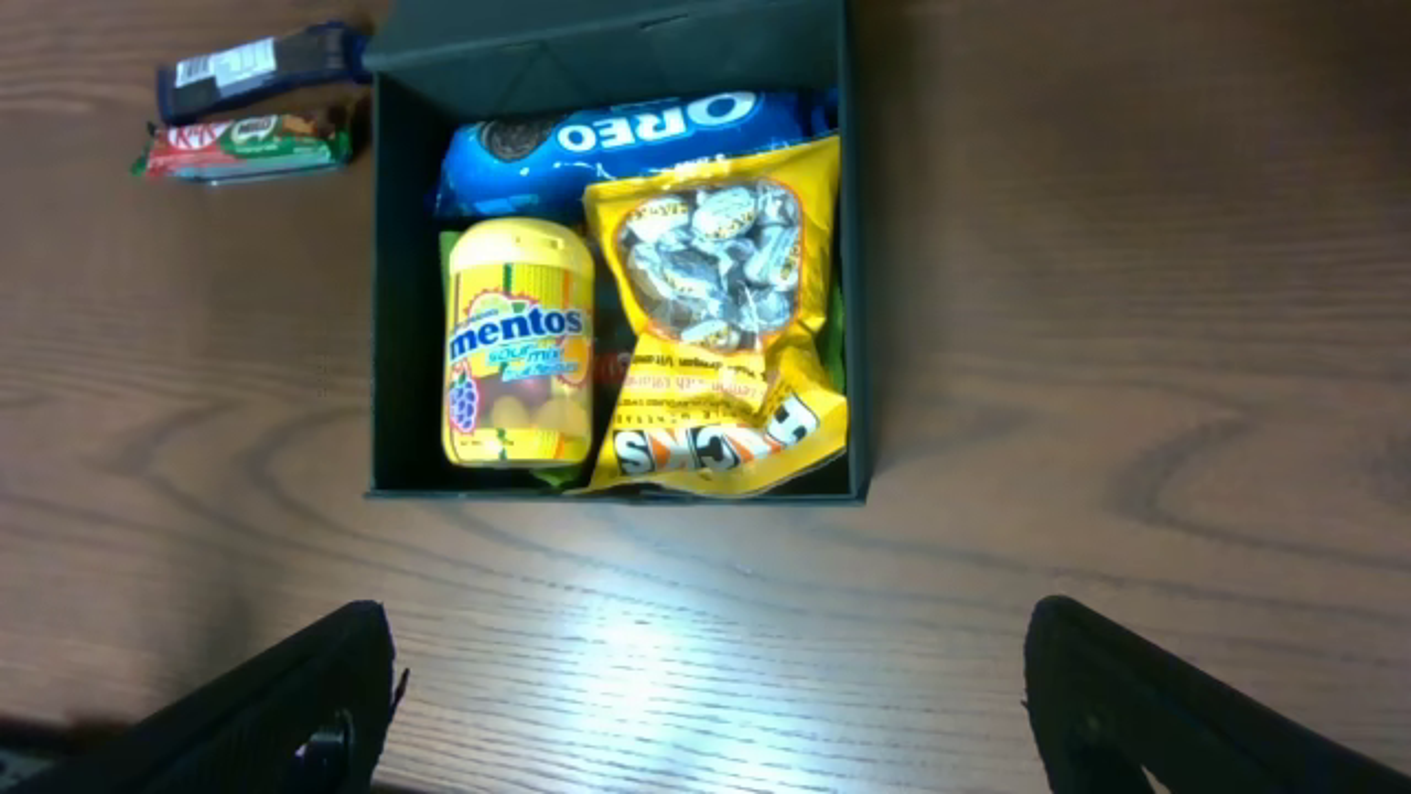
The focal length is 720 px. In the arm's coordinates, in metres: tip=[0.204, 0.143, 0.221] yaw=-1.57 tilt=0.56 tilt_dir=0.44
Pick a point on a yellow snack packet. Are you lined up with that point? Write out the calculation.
Yellow snack packet: at (713, 230)
Where the gripper would land: (836, 507)
Offset right in the picture ≈ -0.042 m
Offset up in the picture ≈ 0.111 m
Picture right, in the arm's axes = (cos(yaw), sin(yaw)) = (cos(-1.57), sin(-1.57)) = (0.001, -1.000)
Picture up, in the arm's axes = (-sin(yaw), cos(yaw)) = (1.000, 0.001)
Move = offset right · picture right + offset up · picture up = -0.042 · (0.001, -1.000) + 0.111 · (1.000, 0.001) = (0.111, 0.042) m
Target = tip + move = (0.204, 0.143) + (0.111, 0.042) = (0.315, 0.185) m
Length of the move = √(0.111² + 0.042²) = 0.119 m
Lined up (within 0.02 m)? 0.119 ≥ 0.02, so no
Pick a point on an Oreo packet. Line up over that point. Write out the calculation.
Oreo packet: at (521, 164)
Where the gripper would land: (836, 507)
Offset right in the picture ≈ -0.133 m
Offset up in the picture ≈ 0.151 m
Picture right, in the arm's axes = (cos(yaw), sin(yaw)) = (cos(-1.57), sin(-1.57)) = (0.001, -1.000)
Picture up, in the arm's axes = (-sin(yaw), cos(yaw)) = (1.000, 0.001)
Move = offset right · picture right + offset up · picture up = -0.133 · (0.001, -1.000) + 0.151 · (1.000, 0.001) = (0.151, 0.133) m
Target = tip + move = (0.204, 0.143) + (0.151, 0.133) = (0.355, 0.276) m
Length of the move = √(0.151² + 0.133²) = 0.201 m
Already lined up (within 0.02 m)? 0.201 ≥ 0.02, so no
